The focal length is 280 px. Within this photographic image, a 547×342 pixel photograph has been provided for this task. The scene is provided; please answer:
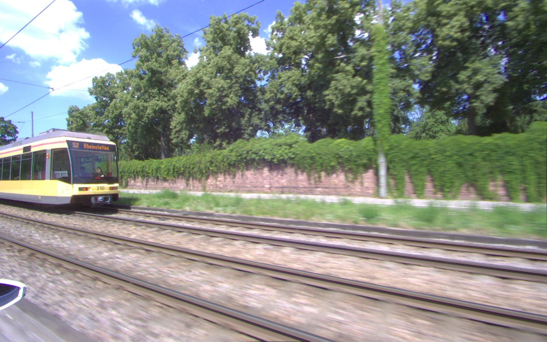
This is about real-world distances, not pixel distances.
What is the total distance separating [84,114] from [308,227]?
37853 millimetres

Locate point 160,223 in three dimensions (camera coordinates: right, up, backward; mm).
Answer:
(-3370, -1343, -8321)

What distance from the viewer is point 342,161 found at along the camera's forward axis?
50.3ft

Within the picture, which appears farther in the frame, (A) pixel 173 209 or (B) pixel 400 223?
(A) pixel 173 209

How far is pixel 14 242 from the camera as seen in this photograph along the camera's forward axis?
20.8 ft

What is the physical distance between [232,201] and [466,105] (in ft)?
61.4

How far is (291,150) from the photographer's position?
17022 millimetres

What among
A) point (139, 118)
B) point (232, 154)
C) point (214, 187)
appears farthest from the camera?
point (139, 118)

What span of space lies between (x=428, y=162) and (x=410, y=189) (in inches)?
57.9

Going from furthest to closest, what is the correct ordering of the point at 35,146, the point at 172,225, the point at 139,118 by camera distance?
1. the point at 139,118
2. the point at 35,146
3. the point at 172,225

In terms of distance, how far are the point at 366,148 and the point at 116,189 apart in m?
11.9

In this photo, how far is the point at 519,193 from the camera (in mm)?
11065

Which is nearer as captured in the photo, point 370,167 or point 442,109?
point 370,167

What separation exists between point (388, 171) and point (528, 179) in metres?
5.23

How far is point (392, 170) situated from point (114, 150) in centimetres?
1311

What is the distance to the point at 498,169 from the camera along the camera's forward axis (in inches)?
451

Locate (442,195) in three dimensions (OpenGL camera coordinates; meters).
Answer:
(7.66, -0.84, -12.73)

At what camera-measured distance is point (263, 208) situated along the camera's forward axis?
33.6 feet

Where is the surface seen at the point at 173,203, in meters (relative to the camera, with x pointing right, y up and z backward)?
(-4.55, -1.19, -12.63)

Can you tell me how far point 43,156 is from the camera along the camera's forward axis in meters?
12.5

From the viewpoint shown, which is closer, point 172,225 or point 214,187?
point 172,225

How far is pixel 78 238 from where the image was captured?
7.32 meters

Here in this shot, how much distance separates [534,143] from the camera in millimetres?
10733
